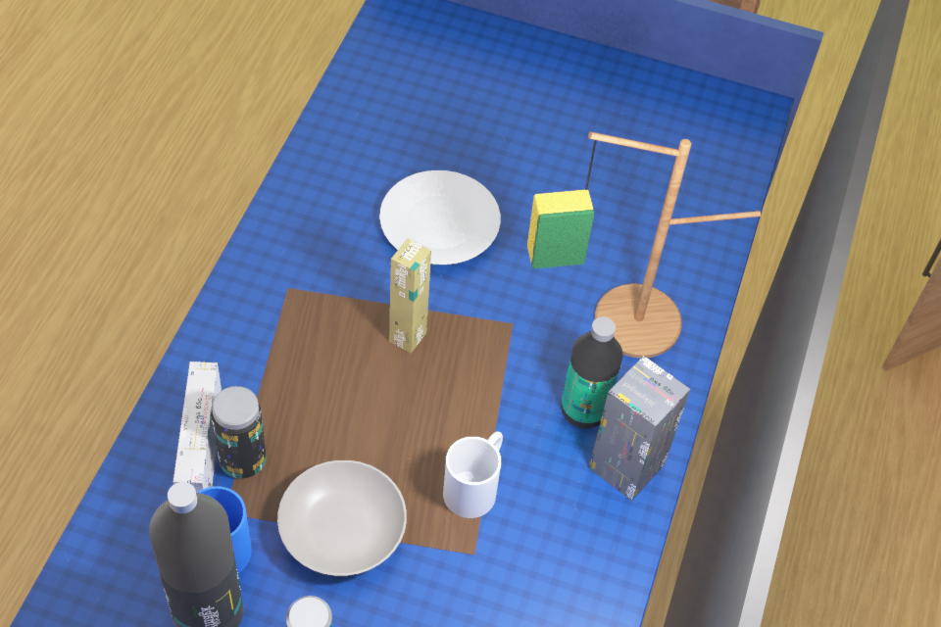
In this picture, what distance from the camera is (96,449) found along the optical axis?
296.0 cm

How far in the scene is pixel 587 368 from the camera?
1875 millimetres

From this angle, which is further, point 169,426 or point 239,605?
point 169,426

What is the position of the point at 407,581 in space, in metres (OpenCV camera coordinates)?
(-0.081, 0.342, 1.843)

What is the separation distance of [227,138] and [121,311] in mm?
546

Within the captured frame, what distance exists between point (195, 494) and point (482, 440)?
0.441m

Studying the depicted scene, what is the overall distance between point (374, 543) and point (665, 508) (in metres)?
0.389

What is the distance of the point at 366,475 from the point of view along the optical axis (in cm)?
190.1

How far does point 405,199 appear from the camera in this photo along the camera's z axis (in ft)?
7.192

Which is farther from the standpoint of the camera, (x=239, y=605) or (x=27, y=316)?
(x=27, y=316)

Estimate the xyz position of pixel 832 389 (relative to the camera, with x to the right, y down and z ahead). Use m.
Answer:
(0.791, 0.166, 3.150)

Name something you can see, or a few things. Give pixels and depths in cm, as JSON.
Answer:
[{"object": "box", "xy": [198, 427], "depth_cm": 185.0}, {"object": "bottle", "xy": [196, 559], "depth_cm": 158.9}]

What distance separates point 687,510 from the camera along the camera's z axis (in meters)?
2.957

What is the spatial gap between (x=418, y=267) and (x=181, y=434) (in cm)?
37.2

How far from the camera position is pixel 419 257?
74.62 inches

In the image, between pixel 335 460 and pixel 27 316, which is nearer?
pixel 335 460

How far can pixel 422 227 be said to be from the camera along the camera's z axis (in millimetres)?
2170

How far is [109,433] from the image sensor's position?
298.2 cm
